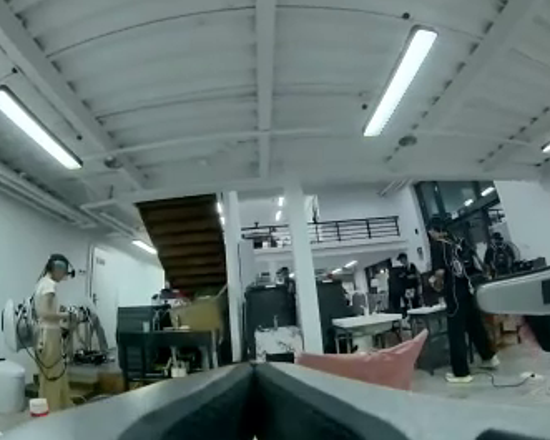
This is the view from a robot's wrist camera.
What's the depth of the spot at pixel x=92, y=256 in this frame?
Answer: 385cm.
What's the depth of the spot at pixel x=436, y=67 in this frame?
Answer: 197cm.
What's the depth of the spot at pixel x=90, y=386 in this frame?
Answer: 217cm.
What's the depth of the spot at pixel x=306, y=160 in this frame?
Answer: 340cm.
